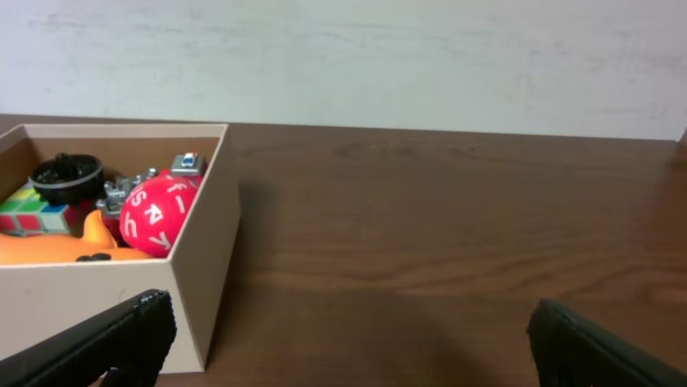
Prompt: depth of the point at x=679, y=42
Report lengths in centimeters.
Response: Its depth is about 52.9cm.

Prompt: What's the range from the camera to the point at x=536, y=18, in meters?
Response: It's 0.514m away.

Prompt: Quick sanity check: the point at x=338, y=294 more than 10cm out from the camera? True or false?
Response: True.

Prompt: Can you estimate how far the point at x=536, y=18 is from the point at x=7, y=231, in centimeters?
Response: Roughly 64.0cm.

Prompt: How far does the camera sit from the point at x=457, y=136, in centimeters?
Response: 59.5cm or so.

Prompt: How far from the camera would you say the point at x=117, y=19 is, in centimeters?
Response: Depth: 52.7cm.

